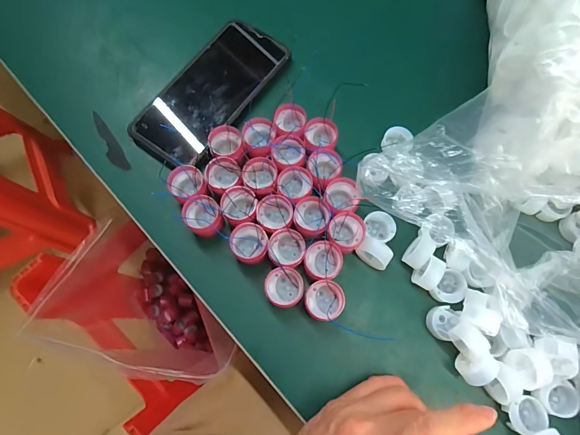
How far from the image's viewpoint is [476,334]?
0.25 metres

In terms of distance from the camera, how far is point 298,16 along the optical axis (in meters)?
0.99

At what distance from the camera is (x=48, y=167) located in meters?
1.02

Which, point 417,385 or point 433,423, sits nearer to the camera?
point 433,423

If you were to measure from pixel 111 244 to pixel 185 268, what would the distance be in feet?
1.48

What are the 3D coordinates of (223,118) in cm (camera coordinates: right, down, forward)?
(-6.3, -9.3, 33.8)

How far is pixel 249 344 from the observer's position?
0.29 m

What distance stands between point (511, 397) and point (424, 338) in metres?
0.07

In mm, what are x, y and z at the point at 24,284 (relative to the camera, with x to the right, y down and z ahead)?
(-425, 107, 573)

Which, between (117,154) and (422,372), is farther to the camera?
(117,154)

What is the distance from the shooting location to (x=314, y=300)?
0.28m

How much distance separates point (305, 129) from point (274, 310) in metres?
0.16

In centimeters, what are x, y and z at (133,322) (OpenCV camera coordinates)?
(-30.5, 20.6, 70.2)

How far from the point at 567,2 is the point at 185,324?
0.77m

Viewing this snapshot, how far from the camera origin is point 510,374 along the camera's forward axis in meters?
0.26

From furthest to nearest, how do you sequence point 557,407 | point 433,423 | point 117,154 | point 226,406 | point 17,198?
point 17,198 → point 226,406 → point 117,154 → point 557,407 → point 433,423

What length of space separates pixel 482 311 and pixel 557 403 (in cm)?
9.2

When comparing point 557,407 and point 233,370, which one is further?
point 233,370

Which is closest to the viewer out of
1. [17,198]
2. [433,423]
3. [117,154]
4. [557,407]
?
[433,423]

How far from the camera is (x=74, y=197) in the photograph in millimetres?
1091

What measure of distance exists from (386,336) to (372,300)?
1.17 inches

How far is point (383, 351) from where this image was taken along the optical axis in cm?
28.2

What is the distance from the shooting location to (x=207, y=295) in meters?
0.30
